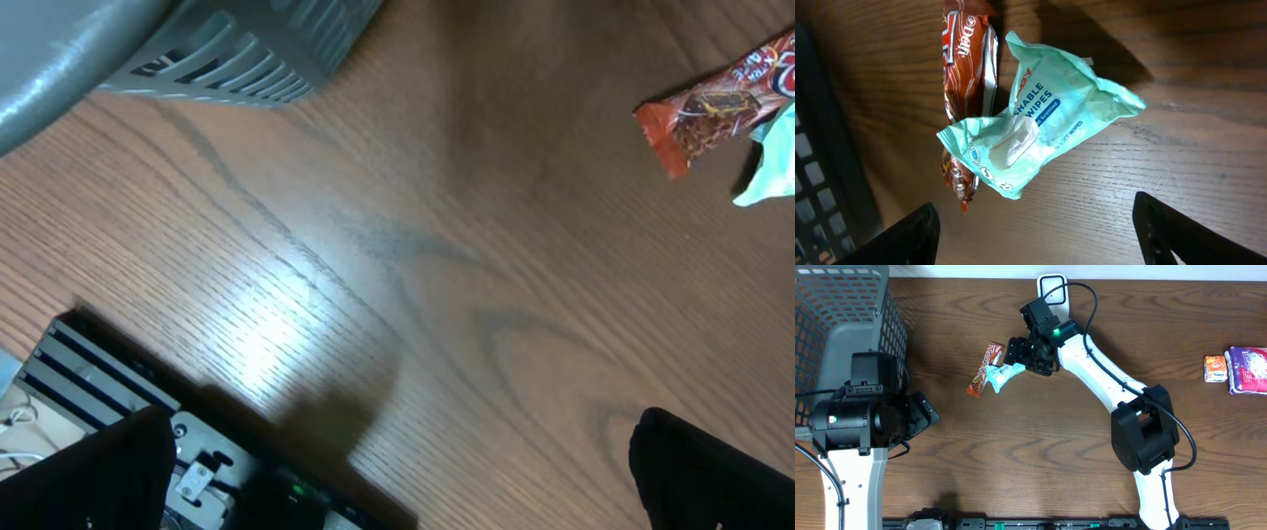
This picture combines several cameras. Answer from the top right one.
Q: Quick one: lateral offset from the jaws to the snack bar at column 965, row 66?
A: Left: 1.6 inches.
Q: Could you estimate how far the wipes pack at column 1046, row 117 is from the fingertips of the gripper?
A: 2.2 inches.
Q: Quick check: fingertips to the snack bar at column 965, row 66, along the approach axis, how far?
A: 3.4 inches.
